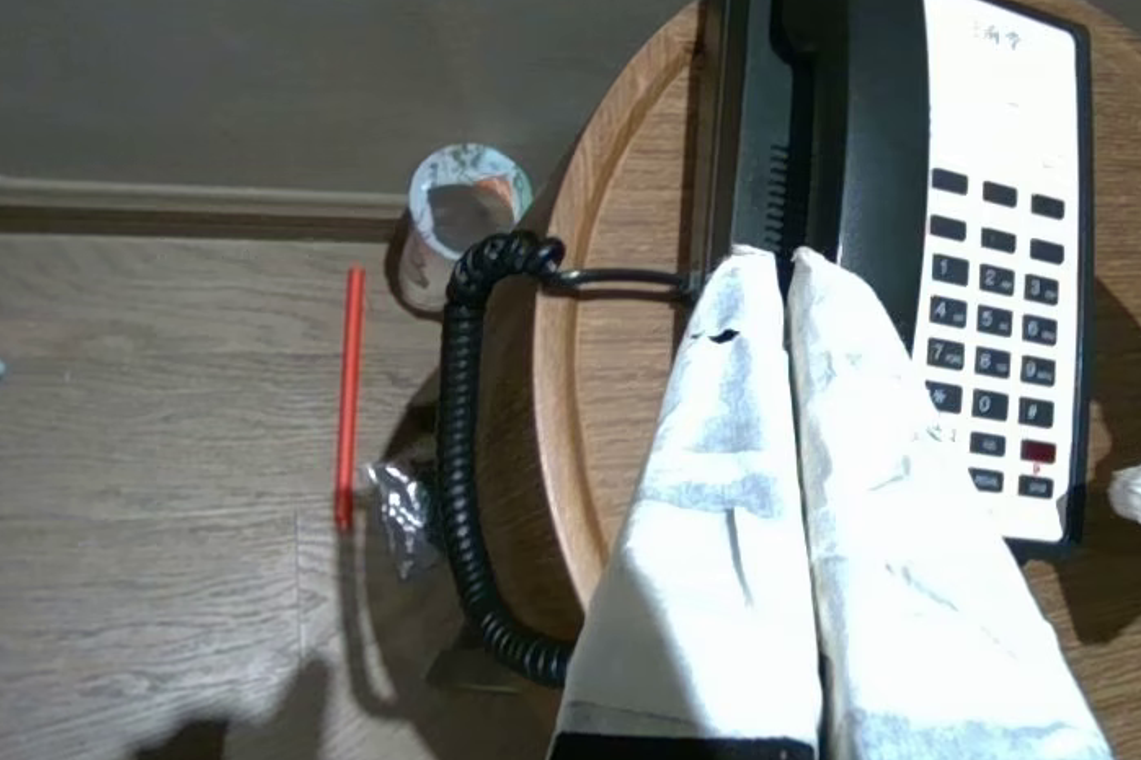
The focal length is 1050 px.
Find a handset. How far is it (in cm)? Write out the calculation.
Pixel: (849, 8)
Endpoints: (792, 133), (928, 126)
Size in the image = √((928 − 792)² + (133 − 126)²) = 136 px
Actual size ≈ 4.4 cm
Depth = focal length × actual size / size in the image = 1050 × 4.4 / 136 = 34.0 cm
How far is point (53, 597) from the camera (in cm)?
81.2
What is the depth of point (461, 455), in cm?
39.5
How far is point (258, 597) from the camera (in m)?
0.870
